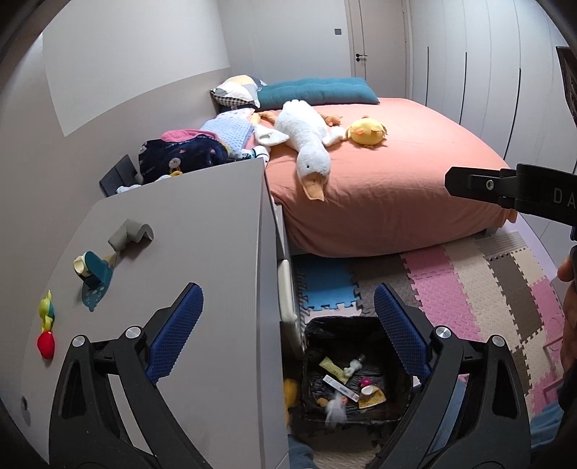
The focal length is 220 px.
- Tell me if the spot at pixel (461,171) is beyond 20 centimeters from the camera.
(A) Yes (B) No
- (B)
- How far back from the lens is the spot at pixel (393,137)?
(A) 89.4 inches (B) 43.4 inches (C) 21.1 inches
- (B)
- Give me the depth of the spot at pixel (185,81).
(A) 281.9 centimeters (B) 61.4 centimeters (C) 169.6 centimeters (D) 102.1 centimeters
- (D)
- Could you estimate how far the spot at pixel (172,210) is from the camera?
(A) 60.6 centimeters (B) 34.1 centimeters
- (B)
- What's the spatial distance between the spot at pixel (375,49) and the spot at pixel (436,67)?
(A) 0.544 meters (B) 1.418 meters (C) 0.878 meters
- (C)
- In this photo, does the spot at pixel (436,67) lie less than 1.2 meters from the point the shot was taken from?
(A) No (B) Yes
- (A)
